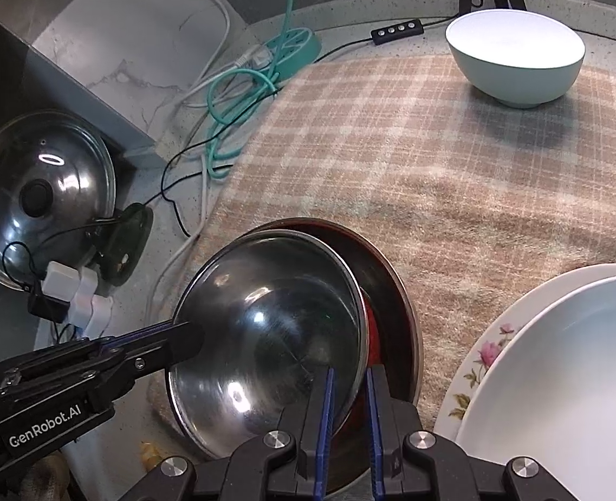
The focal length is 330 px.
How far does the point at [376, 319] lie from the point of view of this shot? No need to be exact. 5 inches
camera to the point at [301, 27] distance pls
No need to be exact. 19 inches
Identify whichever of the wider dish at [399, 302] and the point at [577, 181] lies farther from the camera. the point at [577, 181]
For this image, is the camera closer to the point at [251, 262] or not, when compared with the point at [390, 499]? no
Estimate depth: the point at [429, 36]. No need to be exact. 14 inches
